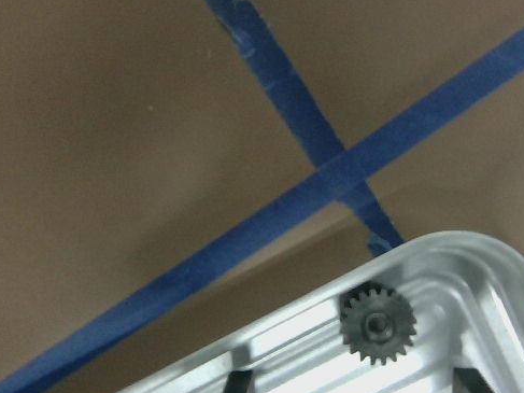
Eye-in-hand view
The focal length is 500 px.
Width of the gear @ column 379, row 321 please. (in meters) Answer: 0.021 meters
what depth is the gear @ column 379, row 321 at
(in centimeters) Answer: 14.1 centimeters
